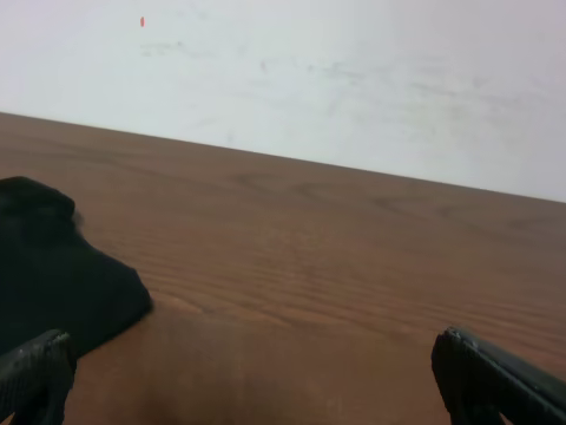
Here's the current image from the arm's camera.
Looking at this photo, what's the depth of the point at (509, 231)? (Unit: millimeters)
~539 millimeters
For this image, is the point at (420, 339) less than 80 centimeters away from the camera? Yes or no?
Yes
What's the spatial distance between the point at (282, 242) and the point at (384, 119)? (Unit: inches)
~11.4 inches
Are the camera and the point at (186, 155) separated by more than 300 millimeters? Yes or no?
Yes
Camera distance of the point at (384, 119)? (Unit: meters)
~0.593 meters
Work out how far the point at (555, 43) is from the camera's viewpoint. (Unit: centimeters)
~54.0 centimeters
